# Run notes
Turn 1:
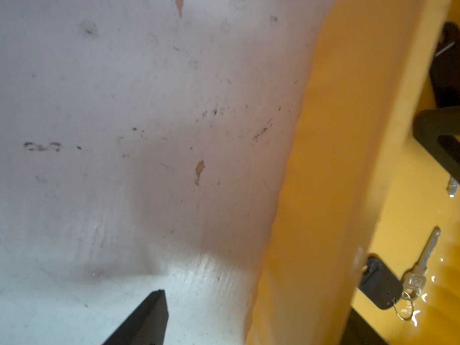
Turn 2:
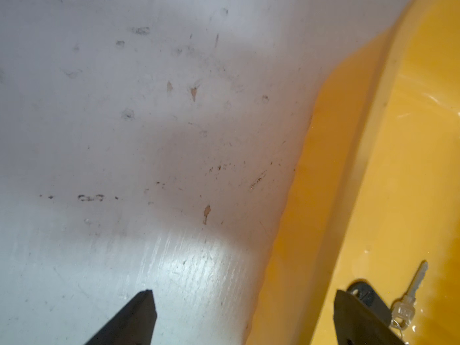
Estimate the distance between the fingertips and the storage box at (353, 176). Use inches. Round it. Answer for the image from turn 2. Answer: 3 inches.
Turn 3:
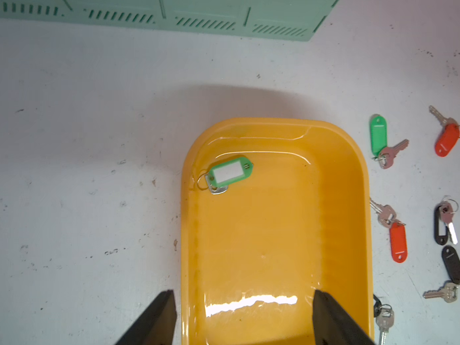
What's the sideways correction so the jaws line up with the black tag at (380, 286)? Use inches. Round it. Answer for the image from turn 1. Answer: Right 4 inches.
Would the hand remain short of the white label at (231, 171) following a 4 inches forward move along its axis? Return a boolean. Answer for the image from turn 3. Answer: True
